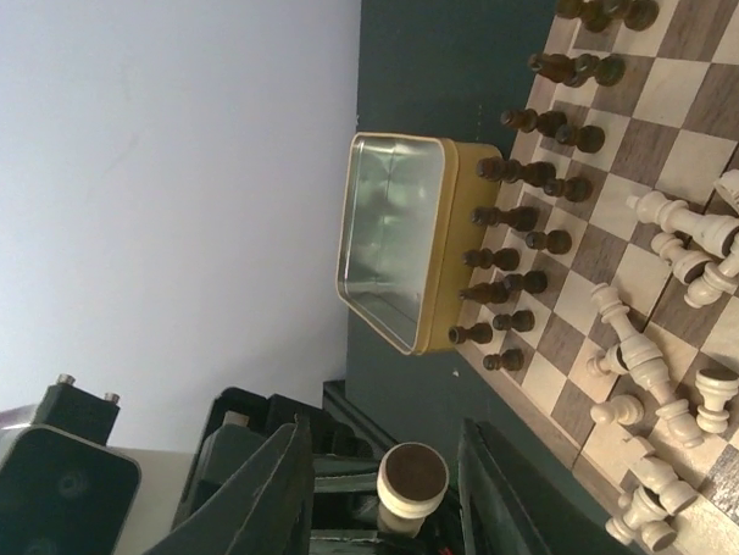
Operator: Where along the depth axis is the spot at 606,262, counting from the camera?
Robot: About 27.1 centimetres
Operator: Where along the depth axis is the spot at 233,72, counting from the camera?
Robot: About 63.6 centimetres
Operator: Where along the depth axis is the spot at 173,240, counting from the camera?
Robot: About 62.6 centimetres
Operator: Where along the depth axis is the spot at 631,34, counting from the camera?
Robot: About 25.6 centimetres
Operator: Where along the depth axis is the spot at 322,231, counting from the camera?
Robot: About 70.9 centimetres
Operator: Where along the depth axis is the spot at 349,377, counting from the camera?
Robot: About 66.4 centimetres
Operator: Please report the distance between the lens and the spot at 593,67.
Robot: About 25.3 centimetres
